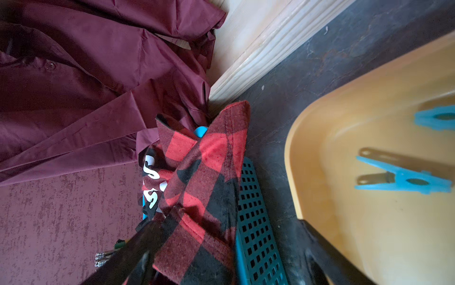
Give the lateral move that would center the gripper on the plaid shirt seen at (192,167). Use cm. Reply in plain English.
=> Laterally, the plaid shirt seen at (192,167) lies away from the gripper tips by 3.9 centimeters to the left.
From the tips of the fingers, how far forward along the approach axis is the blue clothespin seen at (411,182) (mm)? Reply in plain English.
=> Ignoring sideways offset, the blue clothespin seen at (411,182) is ahead of the fingertips along the gripper's axis by 40 millimeters.
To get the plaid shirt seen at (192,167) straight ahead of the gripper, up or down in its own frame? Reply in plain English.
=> In the gripper frame, pointing straight at the plaid shirt seen at (192,167) requires the gripper to move down.
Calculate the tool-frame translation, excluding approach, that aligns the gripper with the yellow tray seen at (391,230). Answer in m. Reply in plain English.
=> The sideways and vertical offset from the gripper's axis to the yellow tray seen at (391,230) is 0.146 meters to the right and 0.042 meters down.
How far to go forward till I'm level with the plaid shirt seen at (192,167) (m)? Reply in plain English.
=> Counting only the direction the gripper points, the plaid shirt seen at (192,167) is ahead of the jaw tips by 0.087 meters.
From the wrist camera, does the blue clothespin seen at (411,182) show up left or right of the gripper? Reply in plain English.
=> With the gripper as reference, the blue clothespin seen at (411,182) sits to the right.
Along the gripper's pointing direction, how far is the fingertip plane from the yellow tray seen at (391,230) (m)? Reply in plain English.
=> For the fingertips to be even with the yellow tray seen at (391,230), the arm must advance 0.031 meters.
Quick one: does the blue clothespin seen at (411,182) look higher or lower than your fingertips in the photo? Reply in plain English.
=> In the photo, the blue clothespin seen at (411,182) appears higher than the fingertips.
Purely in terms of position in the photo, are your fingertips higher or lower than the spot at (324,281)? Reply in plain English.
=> In the photo, the fingertips appear higher than the spot at (324,281).
